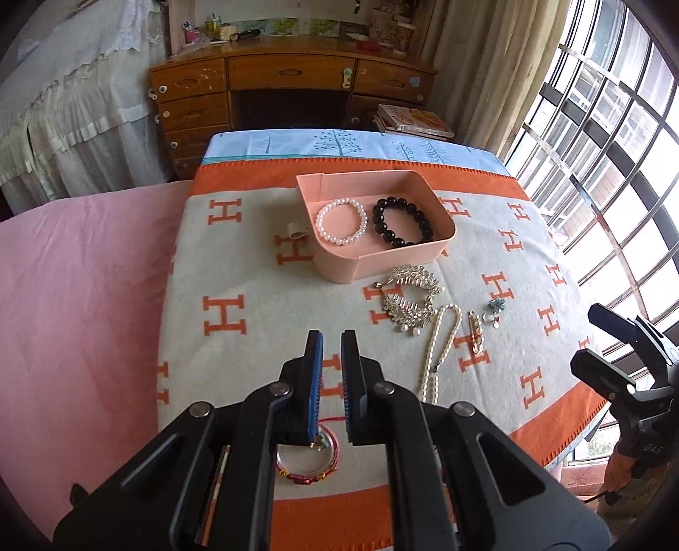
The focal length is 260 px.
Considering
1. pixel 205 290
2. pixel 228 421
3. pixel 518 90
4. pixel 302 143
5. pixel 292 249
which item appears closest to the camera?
pixel 228 421

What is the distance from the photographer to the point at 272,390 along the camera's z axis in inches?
2.97

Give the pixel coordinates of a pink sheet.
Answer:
(85, 288)

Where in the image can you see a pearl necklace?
(439,348)

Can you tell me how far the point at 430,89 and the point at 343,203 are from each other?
0.93 meters

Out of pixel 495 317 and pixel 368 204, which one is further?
pixel 368 204

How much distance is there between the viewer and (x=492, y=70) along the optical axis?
507 mm

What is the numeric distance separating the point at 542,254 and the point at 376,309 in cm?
34.9

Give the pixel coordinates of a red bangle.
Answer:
(308,464)

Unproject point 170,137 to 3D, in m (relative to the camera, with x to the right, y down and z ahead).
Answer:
(-0.742, -0.586, 0.917)

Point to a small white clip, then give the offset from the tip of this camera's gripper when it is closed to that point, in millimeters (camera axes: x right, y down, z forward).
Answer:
(297, 231), offset (-38, -72, 149)

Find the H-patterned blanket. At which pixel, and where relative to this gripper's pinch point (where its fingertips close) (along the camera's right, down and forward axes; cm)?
(238,314), offset (-9.6, 1.4, 12.1)

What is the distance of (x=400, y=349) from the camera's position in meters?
0.25

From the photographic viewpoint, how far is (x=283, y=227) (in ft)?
1.04

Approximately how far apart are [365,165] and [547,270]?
36.9 centimetres

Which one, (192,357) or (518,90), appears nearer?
(192,357)

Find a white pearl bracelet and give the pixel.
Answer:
(342,223)

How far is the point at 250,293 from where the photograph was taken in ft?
0.87

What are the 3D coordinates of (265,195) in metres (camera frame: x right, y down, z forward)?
(-0.093, -0.097, 0.343)

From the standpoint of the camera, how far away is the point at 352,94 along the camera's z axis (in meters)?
0.89

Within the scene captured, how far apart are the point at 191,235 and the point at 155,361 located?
0.687 ft

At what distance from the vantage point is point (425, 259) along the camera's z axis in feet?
0.98

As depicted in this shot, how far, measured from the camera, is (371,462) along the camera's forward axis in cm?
18.7
